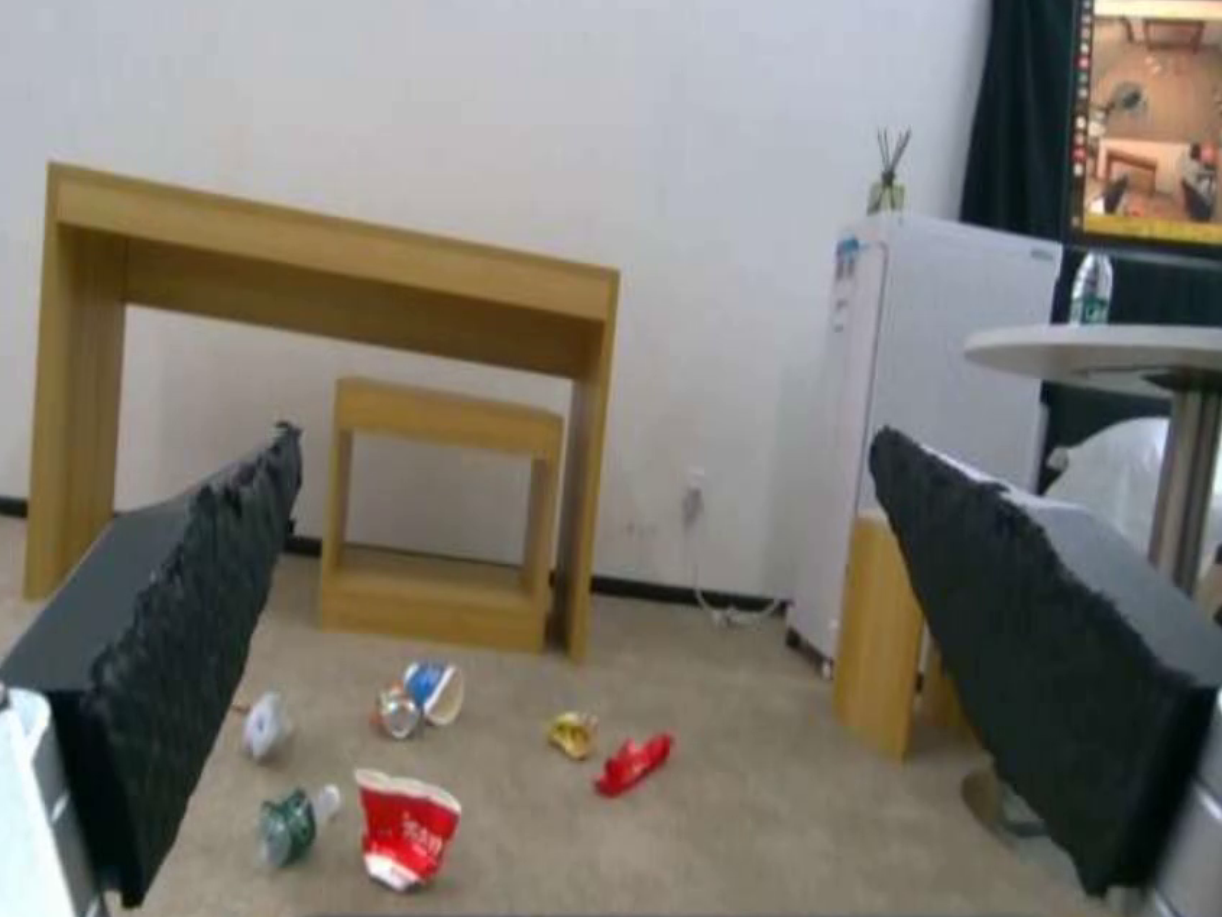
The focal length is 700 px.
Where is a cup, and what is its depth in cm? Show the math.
Pixel: (407, 828)
Edges: (363, 825), (450, 845)
Apparent size = sqrt((450 - 363)**2 + (845 - 825)**2) = 89 px
True size ~ 12.6 cm
Distance = focal length * true size / apparent size = 700 * 12.6 / 89 = 99.1 cm
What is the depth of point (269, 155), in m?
2.188
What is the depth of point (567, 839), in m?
1.089
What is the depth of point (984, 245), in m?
1.875
